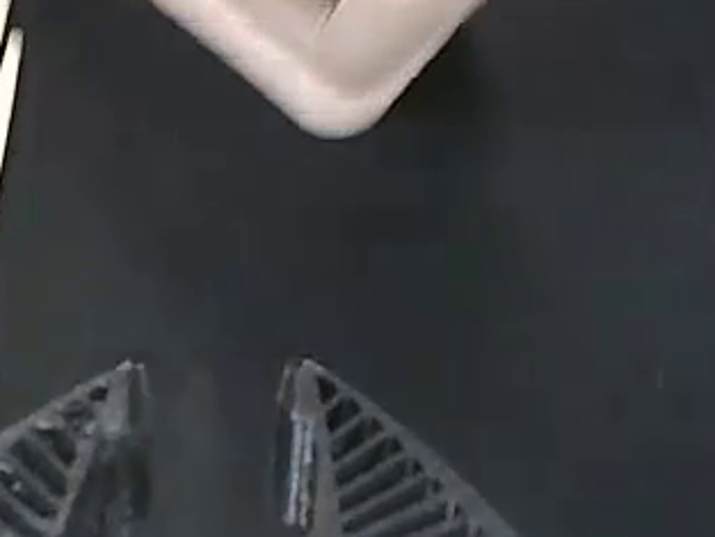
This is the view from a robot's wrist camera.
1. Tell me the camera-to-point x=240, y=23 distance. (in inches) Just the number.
12
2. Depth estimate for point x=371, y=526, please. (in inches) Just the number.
4
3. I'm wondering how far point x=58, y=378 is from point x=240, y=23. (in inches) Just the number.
5
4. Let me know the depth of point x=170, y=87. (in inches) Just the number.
12
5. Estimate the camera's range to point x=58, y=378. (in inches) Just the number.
12
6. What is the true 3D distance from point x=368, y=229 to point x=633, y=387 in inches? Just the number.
4
